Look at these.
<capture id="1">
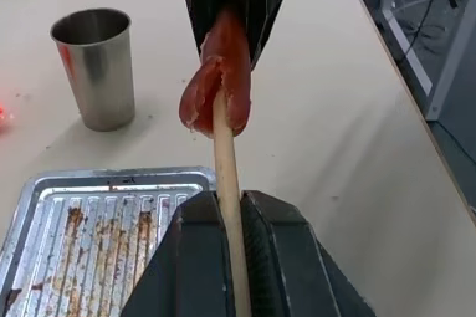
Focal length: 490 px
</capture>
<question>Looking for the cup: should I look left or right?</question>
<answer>Left.</answer>
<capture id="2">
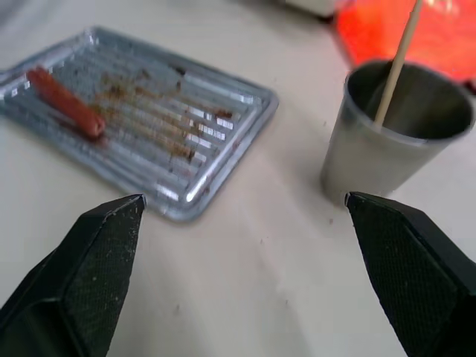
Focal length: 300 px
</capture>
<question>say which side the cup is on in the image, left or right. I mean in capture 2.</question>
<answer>Right.</answer>
